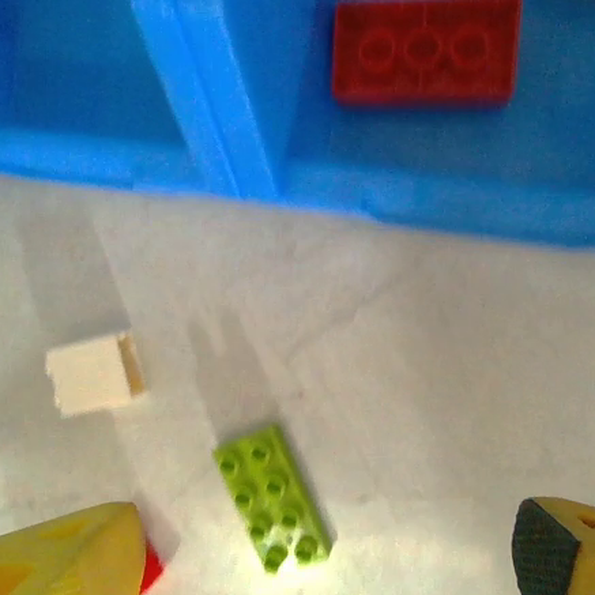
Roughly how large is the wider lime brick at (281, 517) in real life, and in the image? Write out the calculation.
True size ≈ 6.2 cm
Opposite edges: (243, 434), (302, 563)
Size in the image = √((302 − 243)² + (563 − 434)²) = 142 px
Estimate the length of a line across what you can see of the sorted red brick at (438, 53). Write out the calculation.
True size ≈ 6.5 cm
Opposite edges: (332, 53), (516, 53)
Size in the image = 516 − 332 = 184 px
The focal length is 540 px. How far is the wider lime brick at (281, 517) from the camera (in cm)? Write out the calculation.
Depth = focal length × true size ÷ size in the image = 540 × 6.2 ÷ 142 = 23.6 cm
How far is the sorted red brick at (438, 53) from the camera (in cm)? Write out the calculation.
Depth = focal length × true size ÷ size in the image = 540 × 6.5 ÷ 184 = 19.1 cm
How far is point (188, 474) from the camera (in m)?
0.255
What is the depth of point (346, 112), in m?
0.217
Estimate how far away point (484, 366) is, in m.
0.220
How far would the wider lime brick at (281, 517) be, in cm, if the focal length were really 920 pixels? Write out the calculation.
Depth = focal length × true size ÷ size in the image = 920 × 6.2 ÷ 142 = 40.2 cm
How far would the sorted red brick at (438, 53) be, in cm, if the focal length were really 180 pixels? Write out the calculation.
Depth = focal length × true size ÷ size in the image = 180 × 6.5 ÷ 184 = 6.4 cm
